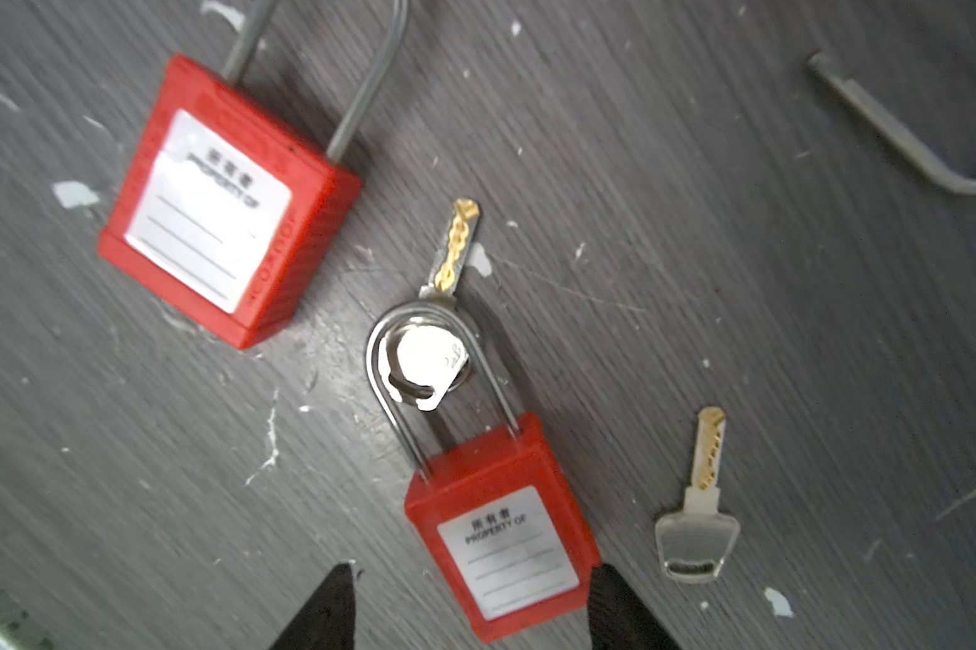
Q: With pixel x growing to the right, is the small key @ column 693, row 534's x-coordinate larger or smaller than the gripper's in the camera image?
(A) smaller (B) larger
A: B
Q: If you push the small key @ column 693, row 534 toward the centre of the photo, on which side of it are you, left or right?
(A) right (B) left
A: A
